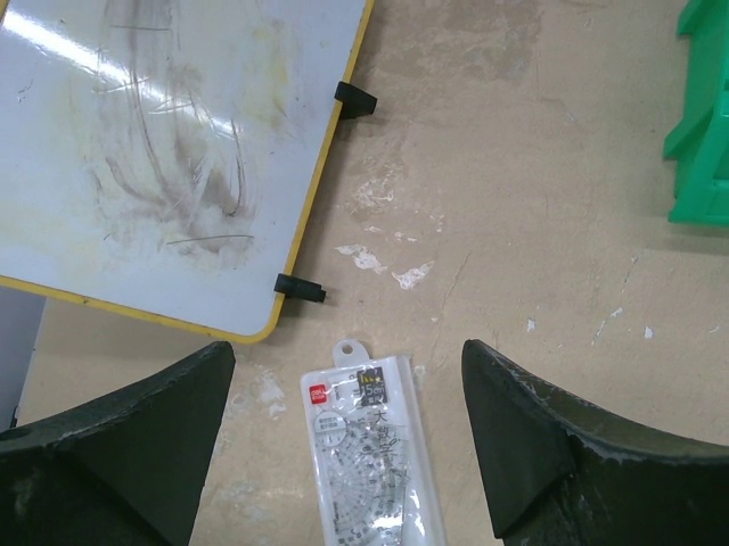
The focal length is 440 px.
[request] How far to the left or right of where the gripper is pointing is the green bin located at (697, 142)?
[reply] Approximately 0.197 meters right.
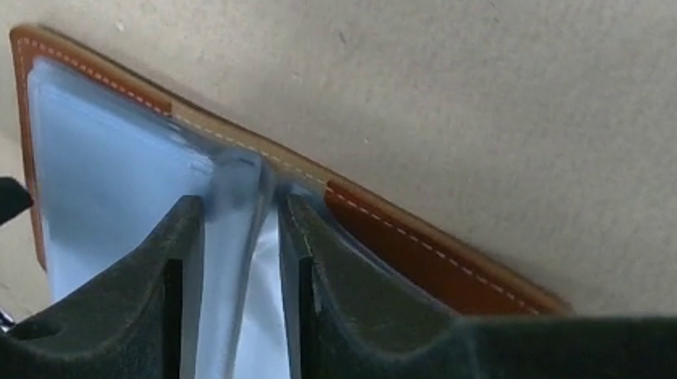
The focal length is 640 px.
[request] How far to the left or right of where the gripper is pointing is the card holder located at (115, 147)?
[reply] Approximately 0.031 meters left.
